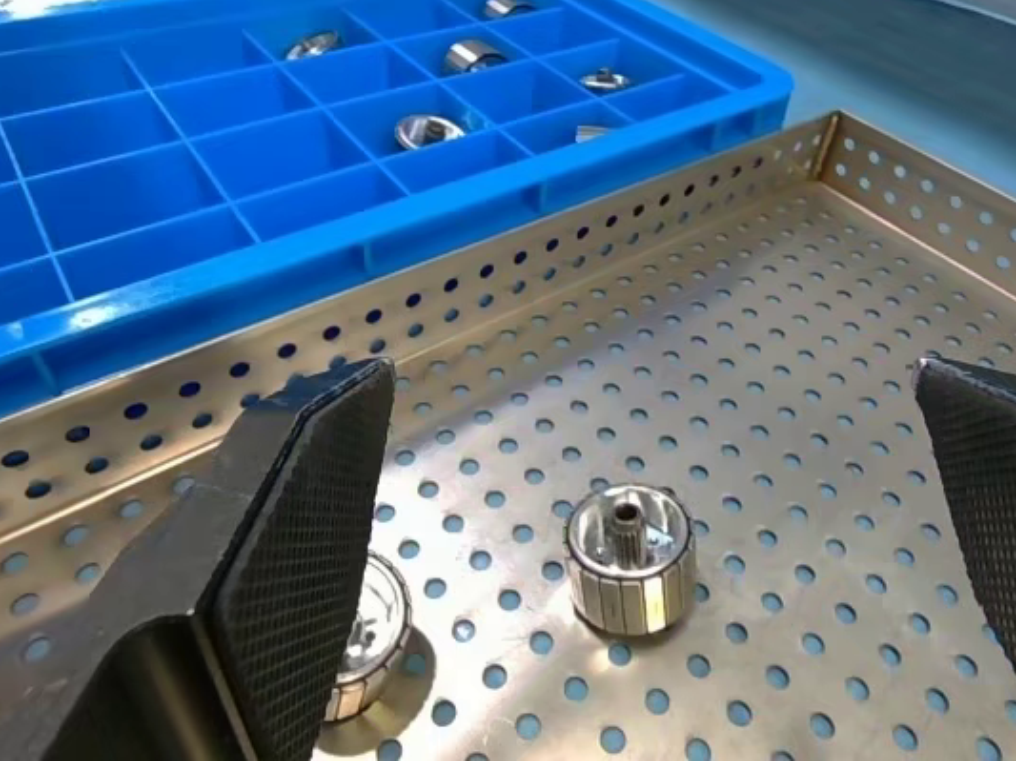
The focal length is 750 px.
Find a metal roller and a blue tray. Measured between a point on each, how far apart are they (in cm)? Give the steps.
Metal roller: at (629, 542), depth ≈ 19.2 cm
Blue tray: at (178, 184), depth ≈ 30.2 cm
Gap in the image plane ≈ 20.7 cm
Depth gap = 30.2 - 19.2 = 11.0 cm
Straight-line distance = √(gap in the image plane² + depth gap²) = √(20.7² + 11.0²) = 23.4 cm
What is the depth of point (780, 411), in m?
0.271
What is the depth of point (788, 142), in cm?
34.6
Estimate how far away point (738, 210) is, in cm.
35.6
